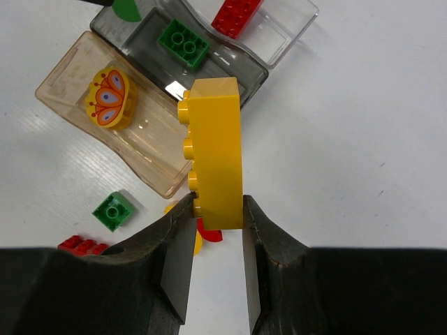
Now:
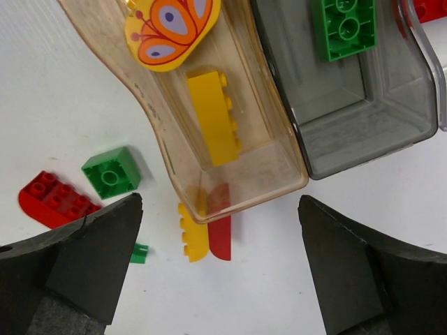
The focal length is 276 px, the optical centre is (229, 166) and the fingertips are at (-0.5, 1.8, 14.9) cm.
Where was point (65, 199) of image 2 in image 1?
[89, 247]
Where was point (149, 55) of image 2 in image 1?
[104, 120]
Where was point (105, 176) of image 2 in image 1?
[109, 212]
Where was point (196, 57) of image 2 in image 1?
[136, 117]
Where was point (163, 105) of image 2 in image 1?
[124, 146]
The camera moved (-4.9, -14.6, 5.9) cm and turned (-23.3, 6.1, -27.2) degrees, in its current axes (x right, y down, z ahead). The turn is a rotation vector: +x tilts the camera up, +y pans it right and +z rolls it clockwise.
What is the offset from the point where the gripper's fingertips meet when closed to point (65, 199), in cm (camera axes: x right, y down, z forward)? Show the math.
Same point in image 1: (89, 247)
Lens distortion: small
With the camera's turn undone = (89, 247) rotated by (23.3, -6.1, 27.2) degrees = (52, 52)
Disparity in y = 52 − 199 = -147 px
Pixels from centre = 52 − 166 = -114 px
Depth = (focal length × move down − pixels from centre × move ahead) ÷ disparity = (276 × (-14.6) − (-114) × 5.9) ÷ (-147) = (-4029.6 − (-672.6)) ÷ (-147) = -3357 ÷ (-147) = 22.8 cm
Right of the camera ≈ -13.7 cm
Down from the camera ≈ 2.8 cm
Offset = (right, down, depth) − fingertips = (-13.7, 2.8, 22.8) − (-0.5, 1.8, 14.9) = (-13.2, 1.0, 7.9) cm
Is that point where the fingertips would close? no
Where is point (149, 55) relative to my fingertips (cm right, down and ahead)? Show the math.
Same point in image 1: (104, 120)
Lens distortion: small
With the camera's turn undone = (104, 120) rotated by (23.3, -6.1, 27.2) degrees = (110, -97)
Disparity in y = -97 − 55 = -152 px
Pixels from centre = -97 − 166 = -263 px
Depth = (focal length × move down − pixels from centre × move ahead) ÷ disparity = (276 × (-14.6) − (-263) × 5.9) ÷ (-152) = (-4029.6 − (-1551.7)) ÷ (-152) = -2477.9 ÷ (-152) = 16.3 cm
Right of the camera = (x − centre x) × depth ÷ focal length = (149 − 229) × 16.3 ÷ 276 = -4.7 cm
Down from the camera = (y − centre y) × depth ÷ focal length = (55 − 166) × 16.3 ÷ 276 = -6.6 cm
Offset = (right, down, depth) − fingertips = (-4.7, -6.6, 16.3) − (-0.5, 1.8, 14.9) = (-4.2, -8.4, 1.4) cm
Is that point where the fingertips would close? no
